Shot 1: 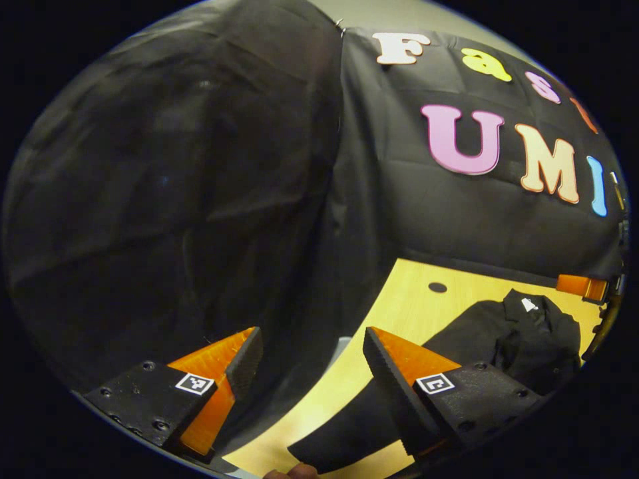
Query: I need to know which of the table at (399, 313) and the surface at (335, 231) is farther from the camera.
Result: The surface at (335, 231)
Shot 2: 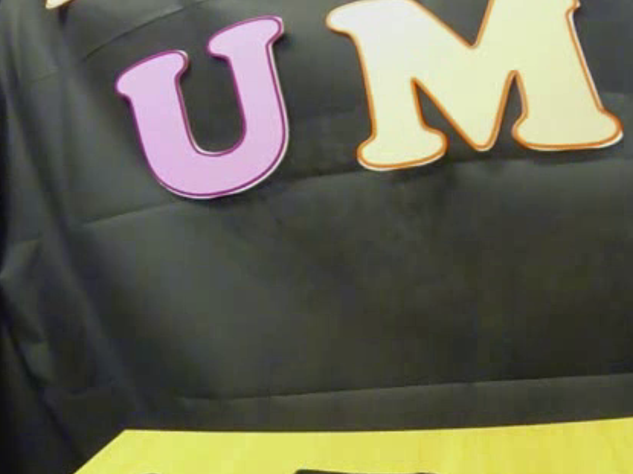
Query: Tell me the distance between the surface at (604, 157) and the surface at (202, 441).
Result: Roughly 70.9 cm
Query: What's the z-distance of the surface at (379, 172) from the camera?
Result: Roughly 71.0 cm
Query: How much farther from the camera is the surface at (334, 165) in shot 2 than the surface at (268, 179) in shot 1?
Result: 29.9 cm
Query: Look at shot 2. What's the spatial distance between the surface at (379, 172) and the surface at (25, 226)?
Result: Roughly 69.6 cm
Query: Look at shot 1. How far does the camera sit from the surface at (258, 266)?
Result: Roughly 42.0 cm
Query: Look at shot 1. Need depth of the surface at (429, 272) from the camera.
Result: Roughly 51.9 cm
